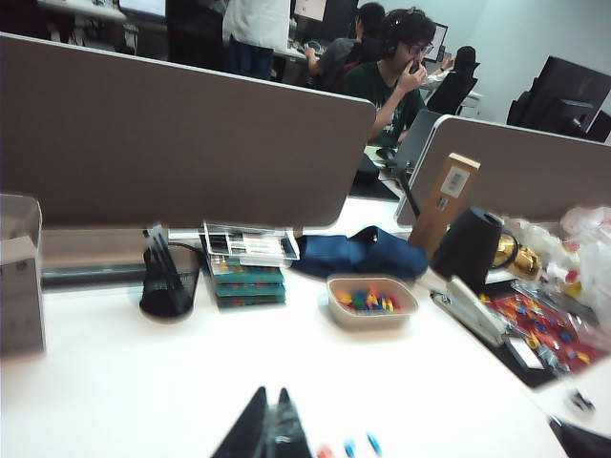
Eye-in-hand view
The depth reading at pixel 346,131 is 0.929 metres.
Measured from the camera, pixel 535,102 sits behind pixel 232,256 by 0.882 metres.
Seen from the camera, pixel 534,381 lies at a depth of 0.814 metres.
